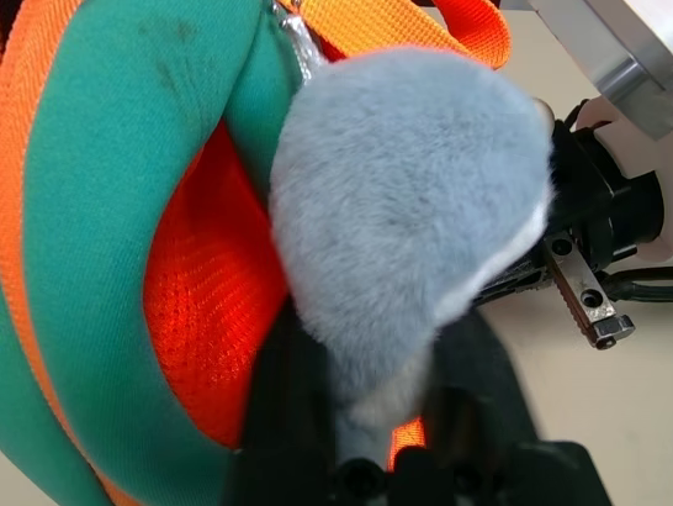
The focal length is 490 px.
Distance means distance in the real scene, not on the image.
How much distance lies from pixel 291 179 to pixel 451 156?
29 mm

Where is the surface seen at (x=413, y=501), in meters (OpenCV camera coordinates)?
(0.009, 0.030, 0.059)

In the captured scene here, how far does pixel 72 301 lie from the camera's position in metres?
0.086

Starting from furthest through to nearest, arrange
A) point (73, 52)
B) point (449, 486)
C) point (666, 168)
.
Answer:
1. point (666, 168)
2. point (73, 52)
3. point (449, 486)

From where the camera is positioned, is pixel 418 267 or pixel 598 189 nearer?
pixel 418 267

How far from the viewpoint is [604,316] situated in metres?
0.155

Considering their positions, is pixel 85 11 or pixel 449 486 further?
pixel 85 11

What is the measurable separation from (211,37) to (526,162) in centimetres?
6.3

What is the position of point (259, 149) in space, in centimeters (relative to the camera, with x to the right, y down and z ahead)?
(-1.7, -2.3, 11.1)

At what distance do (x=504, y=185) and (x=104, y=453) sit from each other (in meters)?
0.093

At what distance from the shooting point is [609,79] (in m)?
0.128

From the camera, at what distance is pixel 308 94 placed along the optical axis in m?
0.092

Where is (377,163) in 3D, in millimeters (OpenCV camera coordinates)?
(7, -15, 84)

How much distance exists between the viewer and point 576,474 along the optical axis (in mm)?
62

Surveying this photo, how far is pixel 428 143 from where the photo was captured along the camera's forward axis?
0.084m

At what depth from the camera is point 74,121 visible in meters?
0.084

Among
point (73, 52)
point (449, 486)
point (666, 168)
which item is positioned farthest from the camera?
point (666, 168)

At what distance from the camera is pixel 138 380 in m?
0.095

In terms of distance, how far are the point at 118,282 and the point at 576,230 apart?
0.487 ft

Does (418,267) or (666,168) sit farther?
(666,168)

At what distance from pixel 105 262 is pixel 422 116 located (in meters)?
0.061

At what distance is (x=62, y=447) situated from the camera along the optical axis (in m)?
0.106

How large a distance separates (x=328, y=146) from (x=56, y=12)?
53 mm
